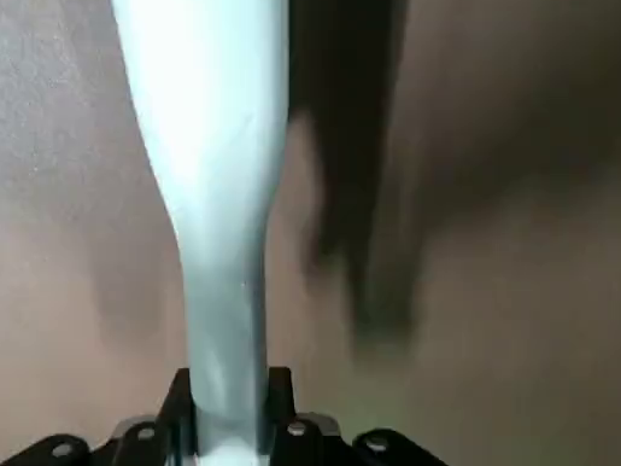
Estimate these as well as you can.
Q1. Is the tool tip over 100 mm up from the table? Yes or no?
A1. No

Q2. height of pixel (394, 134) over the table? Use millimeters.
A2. Roughly 0 mm

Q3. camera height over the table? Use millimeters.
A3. Roughly 161 mm

